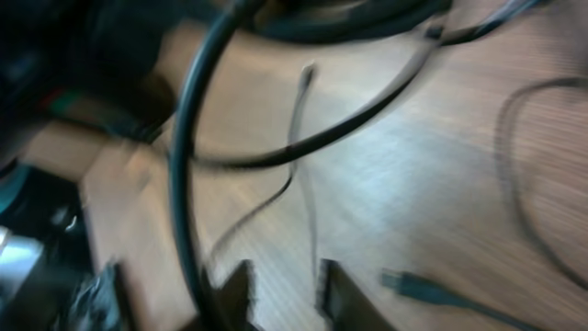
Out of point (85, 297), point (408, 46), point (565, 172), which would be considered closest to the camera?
point (565, 172)

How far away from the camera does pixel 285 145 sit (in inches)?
12.64

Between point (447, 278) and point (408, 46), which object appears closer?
point (447, 278)

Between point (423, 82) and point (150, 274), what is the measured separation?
39.1cm

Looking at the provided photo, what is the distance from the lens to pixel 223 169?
37.6 centimetres

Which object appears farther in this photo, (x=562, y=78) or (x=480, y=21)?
(x=480, y=21)

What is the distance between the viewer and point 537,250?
163 millimetres

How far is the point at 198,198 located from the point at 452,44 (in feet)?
1.058

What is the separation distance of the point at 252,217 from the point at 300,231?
0.067 metres

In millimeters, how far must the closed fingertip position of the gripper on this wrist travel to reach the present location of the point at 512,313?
145

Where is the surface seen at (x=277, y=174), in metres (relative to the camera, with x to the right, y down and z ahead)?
(-0.015, 0.010, 0.314)

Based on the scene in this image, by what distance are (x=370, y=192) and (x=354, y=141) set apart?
0.053 meters

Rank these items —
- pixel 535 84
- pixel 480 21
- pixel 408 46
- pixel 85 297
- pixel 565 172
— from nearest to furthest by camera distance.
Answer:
pixel 565 172 < pixel 535 84 < pixel 480 21 < pixel 408 46 < pixel 85 297

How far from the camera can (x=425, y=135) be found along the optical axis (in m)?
0.228

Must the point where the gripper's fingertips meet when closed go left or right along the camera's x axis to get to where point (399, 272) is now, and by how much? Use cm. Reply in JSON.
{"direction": "right", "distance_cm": 7.4}

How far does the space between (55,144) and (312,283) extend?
717 millimetres

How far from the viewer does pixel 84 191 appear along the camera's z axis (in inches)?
27.12

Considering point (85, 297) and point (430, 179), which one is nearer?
point (430, 179)

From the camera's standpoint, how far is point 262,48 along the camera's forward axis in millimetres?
428

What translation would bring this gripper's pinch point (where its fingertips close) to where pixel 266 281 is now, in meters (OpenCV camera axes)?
(-0.022, 0.071, 0.175)

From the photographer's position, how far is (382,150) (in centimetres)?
24.7

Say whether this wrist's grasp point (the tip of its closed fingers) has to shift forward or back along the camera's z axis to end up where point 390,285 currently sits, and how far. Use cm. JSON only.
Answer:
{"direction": "forward", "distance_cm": 10.9}

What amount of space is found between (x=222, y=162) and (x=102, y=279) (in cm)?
24.7

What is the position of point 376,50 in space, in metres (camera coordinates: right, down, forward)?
(0.084, -0.113, 0.292)

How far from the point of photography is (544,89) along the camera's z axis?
0.190 meters

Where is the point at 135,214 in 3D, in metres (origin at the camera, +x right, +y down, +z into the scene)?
(-0.252, 0.081, 0.480)

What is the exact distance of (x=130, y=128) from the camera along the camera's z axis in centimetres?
10.1
